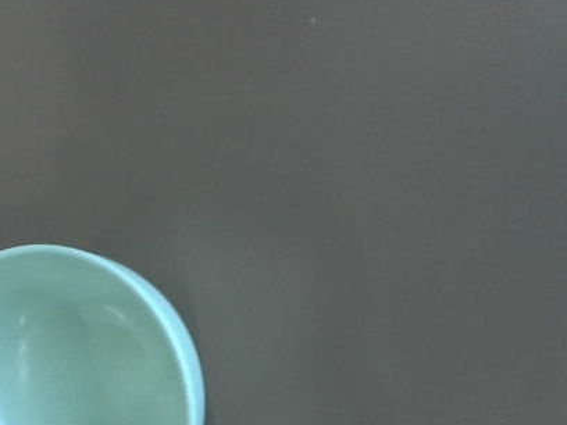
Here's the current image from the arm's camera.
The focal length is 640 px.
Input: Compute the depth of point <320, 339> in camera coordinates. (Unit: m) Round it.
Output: Looks like 0.29 meters.
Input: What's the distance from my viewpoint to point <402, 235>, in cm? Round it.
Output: It's roughly 28 centimeters from the lens.
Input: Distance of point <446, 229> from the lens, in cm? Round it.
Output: I'd say 28 centimeters.
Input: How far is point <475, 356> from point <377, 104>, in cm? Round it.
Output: About 11 centimeters.
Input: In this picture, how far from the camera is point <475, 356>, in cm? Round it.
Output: Estimated at 27 centimeters.
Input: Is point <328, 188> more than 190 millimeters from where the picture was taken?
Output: yes
